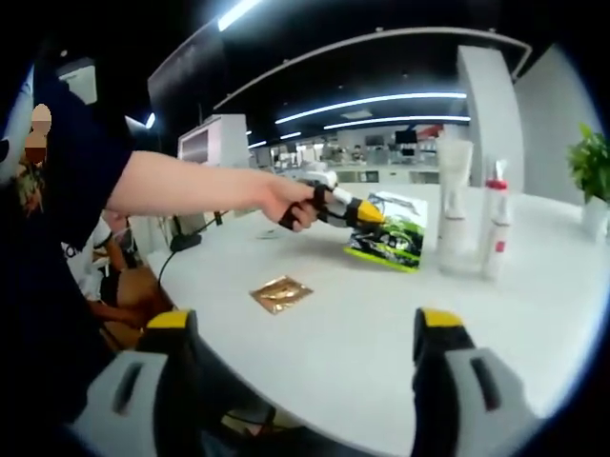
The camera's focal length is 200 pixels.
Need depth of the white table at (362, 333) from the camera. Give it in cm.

Roughly 17.0 cm from the viewpoint.

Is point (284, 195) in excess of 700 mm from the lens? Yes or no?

No

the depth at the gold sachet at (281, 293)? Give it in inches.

Maybe 9.9 in.

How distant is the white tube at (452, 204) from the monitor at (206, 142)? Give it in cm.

Just about 88.1 cm.

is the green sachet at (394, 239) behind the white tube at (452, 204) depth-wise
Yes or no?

Yes

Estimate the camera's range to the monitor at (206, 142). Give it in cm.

The camera is 73.9 cm from the monitor at (206, 142).

